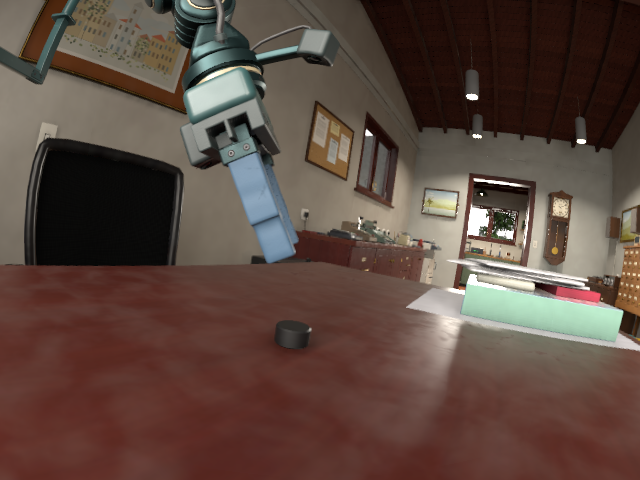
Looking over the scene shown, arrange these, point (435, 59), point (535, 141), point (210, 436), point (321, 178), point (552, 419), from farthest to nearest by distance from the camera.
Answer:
1. point (535, 141)
2. point (435, 59)
3. point (321, 178)
4. point (552, 419)
5. point (210, 436)

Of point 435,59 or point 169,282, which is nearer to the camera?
point 169,282

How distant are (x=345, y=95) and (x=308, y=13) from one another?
85.9 cm

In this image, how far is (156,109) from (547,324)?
5.016ft

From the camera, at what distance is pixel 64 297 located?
0.691 feet

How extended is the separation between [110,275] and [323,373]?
304 mm

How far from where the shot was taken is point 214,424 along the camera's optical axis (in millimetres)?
120

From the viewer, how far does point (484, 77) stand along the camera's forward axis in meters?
3.136

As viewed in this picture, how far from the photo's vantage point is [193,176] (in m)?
1.406

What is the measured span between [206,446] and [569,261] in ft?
16.954

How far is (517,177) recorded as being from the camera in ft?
13.146

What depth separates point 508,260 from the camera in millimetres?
6232

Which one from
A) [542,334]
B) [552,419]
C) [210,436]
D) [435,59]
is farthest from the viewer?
[435,59]

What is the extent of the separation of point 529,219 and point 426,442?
194.68 inches

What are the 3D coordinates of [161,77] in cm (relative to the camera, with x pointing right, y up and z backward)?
(-72.3, 74.2, -111.0)

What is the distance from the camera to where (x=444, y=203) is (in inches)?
181.35

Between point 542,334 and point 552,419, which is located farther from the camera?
point 542,334

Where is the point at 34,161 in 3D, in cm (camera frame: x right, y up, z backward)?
(-65.4, 18.0, -45.6)

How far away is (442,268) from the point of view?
460.0cm

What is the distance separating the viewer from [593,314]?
32.5 cm

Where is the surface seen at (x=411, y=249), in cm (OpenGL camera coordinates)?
(99.4, -10.3, -318.3)

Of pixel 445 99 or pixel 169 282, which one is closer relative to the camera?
pixel 169 282

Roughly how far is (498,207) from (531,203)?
3.361 meters
